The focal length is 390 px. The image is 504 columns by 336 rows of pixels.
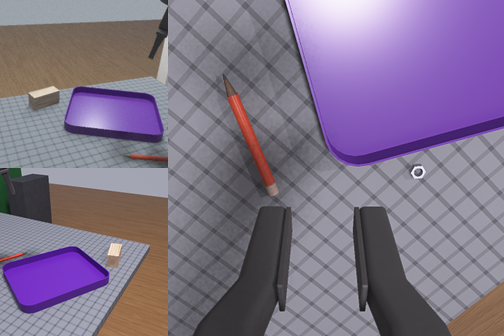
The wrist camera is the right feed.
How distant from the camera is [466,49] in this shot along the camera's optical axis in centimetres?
34.9

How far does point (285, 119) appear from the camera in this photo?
36.1 cm

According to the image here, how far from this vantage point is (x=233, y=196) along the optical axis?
15.15 inches

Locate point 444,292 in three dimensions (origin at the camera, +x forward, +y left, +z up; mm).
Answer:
(450, -124, -142)

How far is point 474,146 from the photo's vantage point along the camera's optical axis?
38.7cm

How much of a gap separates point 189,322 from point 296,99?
0.925ft

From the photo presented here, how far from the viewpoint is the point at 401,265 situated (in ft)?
0.358

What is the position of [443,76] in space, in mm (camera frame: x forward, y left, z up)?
(356, -97, 83)

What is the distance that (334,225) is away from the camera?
40.6 cm

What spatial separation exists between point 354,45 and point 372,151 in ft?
0.328

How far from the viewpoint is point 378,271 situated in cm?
10.6

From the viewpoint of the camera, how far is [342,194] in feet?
1.293

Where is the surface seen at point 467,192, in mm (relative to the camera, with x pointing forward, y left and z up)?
(405, -134, -25)

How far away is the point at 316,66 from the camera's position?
343 millimetres

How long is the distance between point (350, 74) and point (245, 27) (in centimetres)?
9.8

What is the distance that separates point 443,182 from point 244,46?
23.1cm

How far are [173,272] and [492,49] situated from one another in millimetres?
384

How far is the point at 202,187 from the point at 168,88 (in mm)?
98
